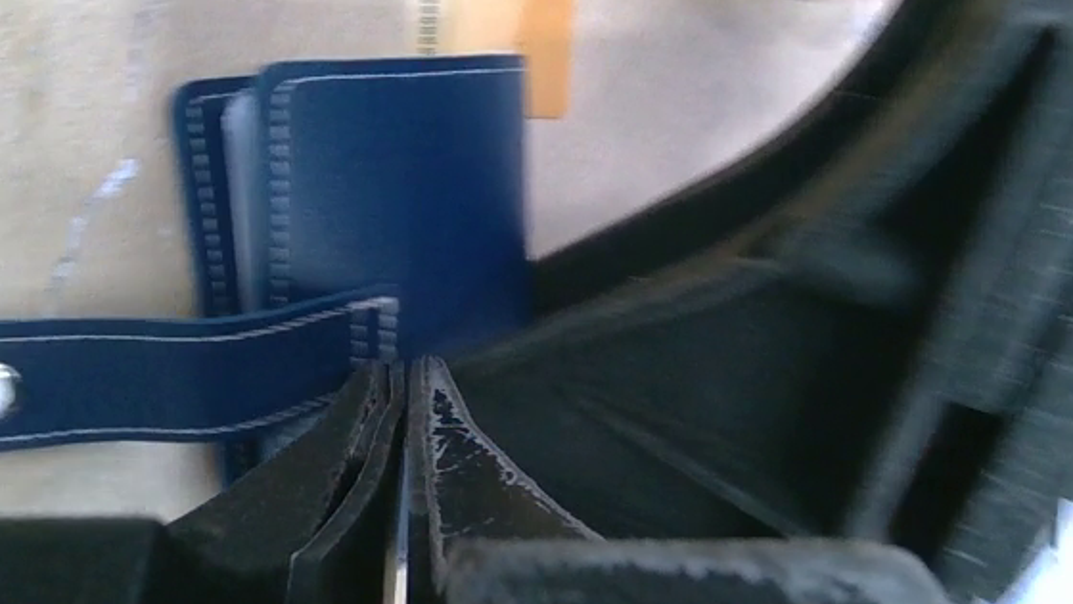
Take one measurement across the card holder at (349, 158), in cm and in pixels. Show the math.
Real size ~ 6.5 cm
Edges: (202, 81), (219, 440)
Size in the image = sqrt((219 - 202)**2 + (440 - 81)**2) = 359 px
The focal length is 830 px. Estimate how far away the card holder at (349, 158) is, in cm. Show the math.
Distance = focal length * real size / size in the image = 830 * 6.5 / 359 = 15.0 cm
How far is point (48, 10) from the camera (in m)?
0.14
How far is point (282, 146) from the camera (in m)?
0.14
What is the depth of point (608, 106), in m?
0.23
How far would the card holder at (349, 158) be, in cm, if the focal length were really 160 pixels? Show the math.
Distance = focal length * real size / size in the image = 160 * 6.5 / 359 = 2.9 cm
